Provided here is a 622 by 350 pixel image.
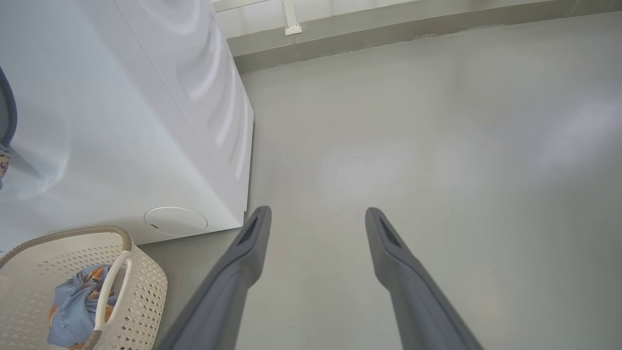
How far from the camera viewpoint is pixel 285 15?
922 mm

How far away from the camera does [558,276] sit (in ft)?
1.064

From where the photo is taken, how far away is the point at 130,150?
0.305 meters

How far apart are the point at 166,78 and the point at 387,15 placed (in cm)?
91.4

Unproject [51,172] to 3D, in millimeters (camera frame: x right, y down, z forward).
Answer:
(-370, -5, 329)

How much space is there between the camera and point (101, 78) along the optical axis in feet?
0.769

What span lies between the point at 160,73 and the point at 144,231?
311mm

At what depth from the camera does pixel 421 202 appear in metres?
0.450

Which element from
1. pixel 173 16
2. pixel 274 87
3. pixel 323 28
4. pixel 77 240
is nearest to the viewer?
pixel 173 16

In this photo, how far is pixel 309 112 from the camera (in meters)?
0.696

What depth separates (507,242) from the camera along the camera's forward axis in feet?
1.215

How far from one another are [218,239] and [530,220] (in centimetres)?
56.5

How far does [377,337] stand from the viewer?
0.327m

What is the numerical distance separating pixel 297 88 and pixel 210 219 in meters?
0.527

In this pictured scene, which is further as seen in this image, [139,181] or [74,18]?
[139,181]

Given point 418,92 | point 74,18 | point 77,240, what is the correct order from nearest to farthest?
1. point 74,18
2. point 77,240
3. point 418,92

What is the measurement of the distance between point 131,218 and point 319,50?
791 millimetres

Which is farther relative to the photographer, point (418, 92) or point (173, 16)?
point (418, 92)

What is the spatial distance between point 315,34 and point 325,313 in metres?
0.908

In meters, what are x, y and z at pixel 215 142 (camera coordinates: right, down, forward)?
(-0.162, -0.058, 0.411)

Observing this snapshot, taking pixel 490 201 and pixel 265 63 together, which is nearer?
pixel 490 201

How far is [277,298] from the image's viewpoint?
0.388 m

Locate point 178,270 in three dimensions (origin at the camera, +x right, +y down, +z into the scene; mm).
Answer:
(-251, 183, 456)
